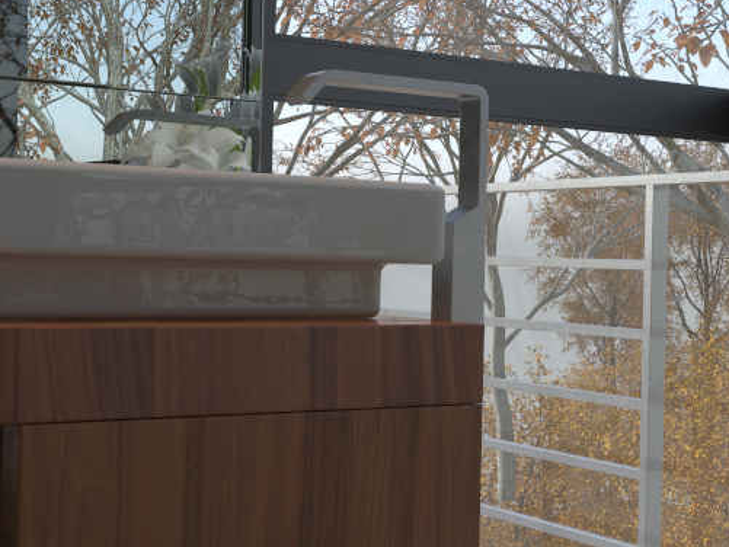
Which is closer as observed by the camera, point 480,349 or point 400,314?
point 480,349

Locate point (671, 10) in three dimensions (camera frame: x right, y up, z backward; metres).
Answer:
(1.11, 0.95, -4.80)

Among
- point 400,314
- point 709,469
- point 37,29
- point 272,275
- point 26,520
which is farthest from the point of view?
point 709,469

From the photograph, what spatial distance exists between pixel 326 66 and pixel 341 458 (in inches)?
28.9

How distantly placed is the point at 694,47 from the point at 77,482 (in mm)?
10784

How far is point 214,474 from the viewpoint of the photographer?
119cm

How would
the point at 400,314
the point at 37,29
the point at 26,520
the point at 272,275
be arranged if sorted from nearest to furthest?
the point at 26,520 < the point at 272,275 < the point at 37,29 < the point at 400,314

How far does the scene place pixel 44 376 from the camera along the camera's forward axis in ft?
3.58

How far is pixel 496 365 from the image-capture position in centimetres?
3204

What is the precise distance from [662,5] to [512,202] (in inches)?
38.5

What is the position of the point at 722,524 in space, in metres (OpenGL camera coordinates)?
(9.69, -6.84, -36.56)

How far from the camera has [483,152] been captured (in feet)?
5.27

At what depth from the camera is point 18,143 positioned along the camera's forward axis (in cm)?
155

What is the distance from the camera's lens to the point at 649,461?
23.4 feet

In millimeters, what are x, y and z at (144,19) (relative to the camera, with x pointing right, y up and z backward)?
(-283, 328, -1642)

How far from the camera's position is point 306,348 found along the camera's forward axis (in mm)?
1246

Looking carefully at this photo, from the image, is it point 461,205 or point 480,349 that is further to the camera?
point 461,205

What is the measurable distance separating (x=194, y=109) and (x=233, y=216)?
463 mm

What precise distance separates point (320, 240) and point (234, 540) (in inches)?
12.5

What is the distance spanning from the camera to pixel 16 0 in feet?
5.00

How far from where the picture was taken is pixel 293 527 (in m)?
1.24

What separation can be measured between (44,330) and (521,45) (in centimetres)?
1327
